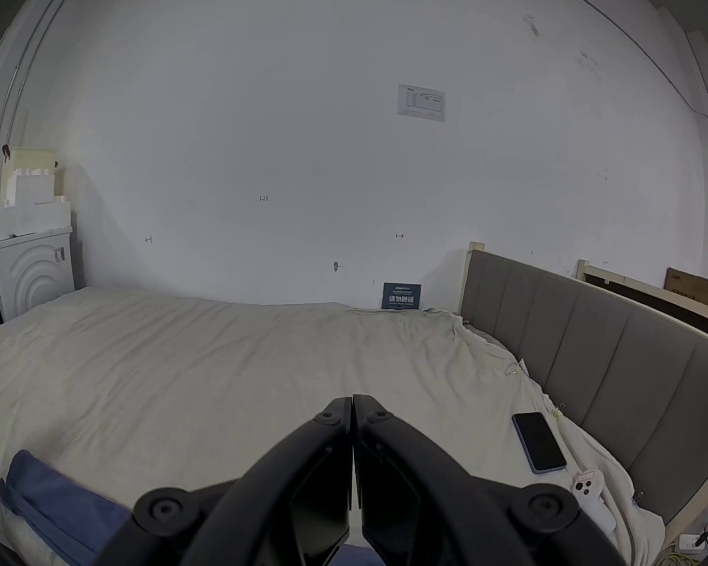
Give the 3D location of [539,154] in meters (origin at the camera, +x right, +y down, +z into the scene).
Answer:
(0.970, -0.674, 1.076)

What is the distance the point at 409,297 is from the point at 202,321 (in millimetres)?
885

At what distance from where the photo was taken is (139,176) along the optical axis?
1.014 metres

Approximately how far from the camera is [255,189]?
42.51 inches

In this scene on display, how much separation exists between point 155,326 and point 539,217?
1.784m

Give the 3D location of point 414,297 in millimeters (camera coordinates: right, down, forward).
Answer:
(284, 67, 1229)

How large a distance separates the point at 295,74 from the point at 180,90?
0.604m

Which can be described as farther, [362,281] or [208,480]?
[362,281]

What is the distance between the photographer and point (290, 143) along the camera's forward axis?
1.039 metres

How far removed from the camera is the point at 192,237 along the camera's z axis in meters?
1.111

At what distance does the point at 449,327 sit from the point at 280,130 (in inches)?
42.44

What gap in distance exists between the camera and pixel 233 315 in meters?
0.958

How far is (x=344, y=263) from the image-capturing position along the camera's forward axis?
3.865ft

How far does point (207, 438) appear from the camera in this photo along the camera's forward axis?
0.386 meters

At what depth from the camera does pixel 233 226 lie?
1.113 metres

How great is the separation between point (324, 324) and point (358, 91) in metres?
1.007

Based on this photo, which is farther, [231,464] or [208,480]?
[231,464]

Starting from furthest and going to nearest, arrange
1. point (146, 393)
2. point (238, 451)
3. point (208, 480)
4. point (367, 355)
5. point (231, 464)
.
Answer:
1. point (367, 355)
2. point (146, 393)
3. point (238, 451)
4. point (231, 464)
5. point (208, 480)

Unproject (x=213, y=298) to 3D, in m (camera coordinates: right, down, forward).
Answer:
(-0.684, 0.074, 1.185)

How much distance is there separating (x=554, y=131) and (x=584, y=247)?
0.704 metres

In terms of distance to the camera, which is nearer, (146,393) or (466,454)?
(466,454)

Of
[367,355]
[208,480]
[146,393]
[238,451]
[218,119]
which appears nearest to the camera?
[208,480]

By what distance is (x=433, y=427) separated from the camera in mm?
468
